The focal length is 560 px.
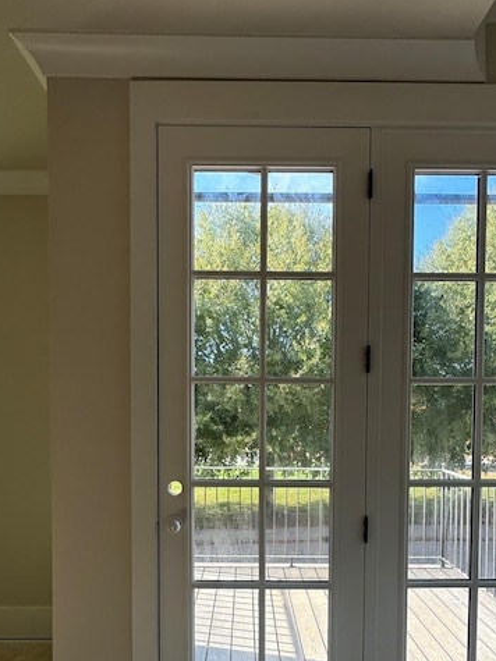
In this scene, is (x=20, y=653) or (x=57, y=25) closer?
(x=57, y=25)

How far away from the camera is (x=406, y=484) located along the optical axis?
1968mm

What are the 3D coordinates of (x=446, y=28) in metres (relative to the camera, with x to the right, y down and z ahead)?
(0.64, -0.95, 2.00)

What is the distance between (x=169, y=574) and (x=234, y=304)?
0.99 metres

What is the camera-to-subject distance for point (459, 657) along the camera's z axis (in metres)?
1.90

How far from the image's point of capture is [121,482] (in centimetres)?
195

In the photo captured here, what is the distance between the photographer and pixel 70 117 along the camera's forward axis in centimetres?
207

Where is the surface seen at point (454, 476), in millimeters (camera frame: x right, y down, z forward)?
(751, 536, 1988)

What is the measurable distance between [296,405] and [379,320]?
1.38ft

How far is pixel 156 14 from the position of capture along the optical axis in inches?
76.3

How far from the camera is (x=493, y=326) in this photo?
2.06 m

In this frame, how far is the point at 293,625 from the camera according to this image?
6.25 feet

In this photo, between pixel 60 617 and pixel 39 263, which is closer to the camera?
pixel 60 617

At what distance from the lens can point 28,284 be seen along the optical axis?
317cm

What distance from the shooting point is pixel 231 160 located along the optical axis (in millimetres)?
2073

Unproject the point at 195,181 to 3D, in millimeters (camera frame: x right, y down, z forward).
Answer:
(-183, -502, 2083)

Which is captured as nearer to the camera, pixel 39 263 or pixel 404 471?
pixel 404 471

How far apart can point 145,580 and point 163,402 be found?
64 centimetres

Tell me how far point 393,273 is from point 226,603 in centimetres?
132

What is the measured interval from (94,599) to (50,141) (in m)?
1.61

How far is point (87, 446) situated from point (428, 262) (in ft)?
4.53
